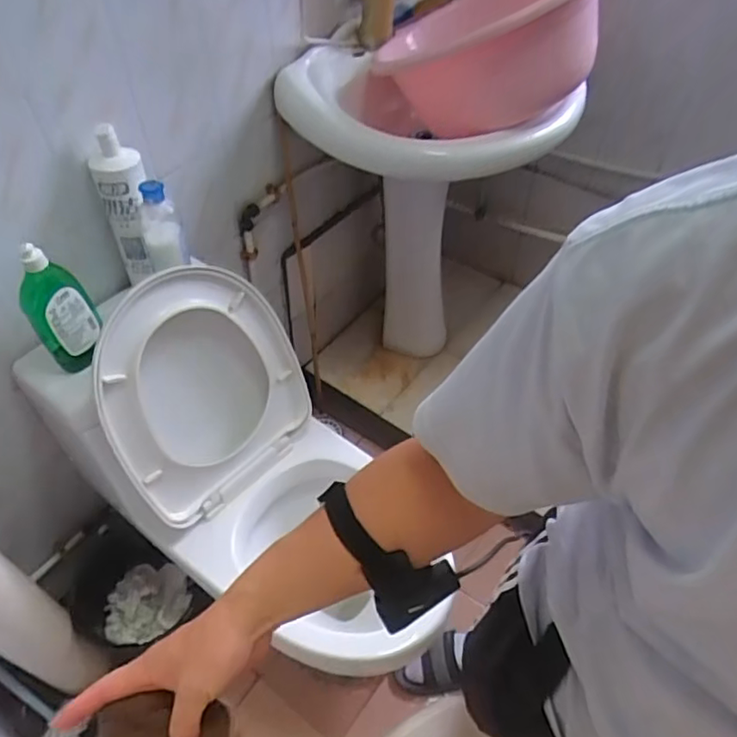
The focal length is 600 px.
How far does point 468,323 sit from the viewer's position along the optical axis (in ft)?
5.79

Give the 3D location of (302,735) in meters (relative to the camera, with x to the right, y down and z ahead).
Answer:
(-0.127, 0.711, 1.156)

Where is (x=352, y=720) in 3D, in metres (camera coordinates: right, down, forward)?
(-0.032, 0.697, 1.184)

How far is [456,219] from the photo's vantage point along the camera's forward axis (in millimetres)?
1832

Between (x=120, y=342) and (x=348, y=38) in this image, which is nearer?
(x=120, y=342)

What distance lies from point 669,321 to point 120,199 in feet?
2.88

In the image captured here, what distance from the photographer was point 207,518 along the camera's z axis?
3.435ft

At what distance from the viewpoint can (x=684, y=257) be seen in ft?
0.73

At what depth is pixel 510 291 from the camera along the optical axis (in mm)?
1838

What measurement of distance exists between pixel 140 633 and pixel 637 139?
4.893 ft

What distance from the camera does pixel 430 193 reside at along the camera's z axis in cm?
147.4

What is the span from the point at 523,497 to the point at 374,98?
39.05 inches

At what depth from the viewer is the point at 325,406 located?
5.495 feet

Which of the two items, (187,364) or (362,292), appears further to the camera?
(362,292)

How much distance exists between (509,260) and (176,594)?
1.39m

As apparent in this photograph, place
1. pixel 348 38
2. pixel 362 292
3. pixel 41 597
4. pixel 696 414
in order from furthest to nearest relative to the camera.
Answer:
pixel 362 292 → pixel 348 38 → pixel 41 597 → pixel 696 414

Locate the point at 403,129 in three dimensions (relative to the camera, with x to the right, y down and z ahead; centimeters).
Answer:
(7.4, -50.6, 126.6)

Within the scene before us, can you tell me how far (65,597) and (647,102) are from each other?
1644mm

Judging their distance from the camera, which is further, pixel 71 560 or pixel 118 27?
pixel 71 560

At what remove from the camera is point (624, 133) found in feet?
4.39

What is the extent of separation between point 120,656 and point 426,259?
1147 mm

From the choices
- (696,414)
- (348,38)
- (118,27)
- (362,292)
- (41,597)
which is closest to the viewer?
(696,414)

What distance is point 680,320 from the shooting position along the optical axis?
0.739 feet
